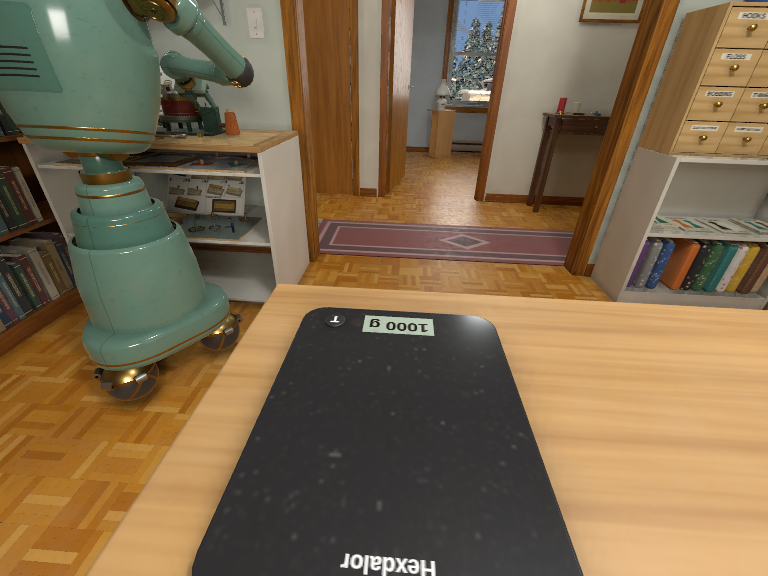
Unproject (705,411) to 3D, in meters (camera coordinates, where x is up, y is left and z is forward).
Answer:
(-0.089, -0.232, 0.255)

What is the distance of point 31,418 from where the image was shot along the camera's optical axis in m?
1.15

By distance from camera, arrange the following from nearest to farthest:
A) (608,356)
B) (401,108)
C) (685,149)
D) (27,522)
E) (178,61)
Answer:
(608,356)
(27,522)
(178,61)
(685,149)
(401,108)

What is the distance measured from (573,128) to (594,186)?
1201 millimetres

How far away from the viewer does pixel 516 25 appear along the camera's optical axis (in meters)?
2.77

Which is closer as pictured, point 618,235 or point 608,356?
point 608,356

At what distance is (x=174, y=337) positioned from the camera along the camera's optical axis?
1.19m

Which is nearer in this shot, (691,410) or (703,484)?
(703,484)

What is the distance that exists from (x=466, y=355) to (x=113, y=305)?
3.967 feet

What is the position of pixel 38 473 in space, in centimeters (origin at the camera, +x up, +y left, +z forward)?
(-52.3, 97.5, 99.6)

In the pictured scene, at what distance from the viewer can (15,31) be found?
2.495ft

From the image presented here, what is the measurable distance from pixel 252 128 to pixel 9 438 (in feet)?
5.17

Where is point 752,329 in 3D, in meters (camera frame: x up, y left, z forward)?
(-0.041, -0.360, 0.345)

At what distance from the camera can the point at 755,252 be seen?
67.49 inches

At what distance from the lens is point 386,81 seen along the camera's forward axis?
3006 mm

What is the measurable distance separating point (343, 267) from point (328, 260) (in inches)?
5.48

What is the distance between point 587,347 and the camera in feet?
1.03

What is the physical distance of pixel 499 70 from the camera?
2.92 metres

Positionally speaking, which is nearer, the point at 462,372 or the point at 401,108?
the point at 462,372

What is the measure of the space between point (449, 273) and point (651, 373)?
72.81 inches

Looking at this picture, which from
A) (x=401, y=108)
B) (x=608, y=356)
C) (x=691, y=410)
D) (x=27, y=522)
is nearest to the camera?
(x=691, y=410)

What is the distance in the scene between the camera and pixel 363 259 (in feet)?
7.41

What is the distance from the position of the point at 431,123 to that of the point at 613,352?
18.337ft
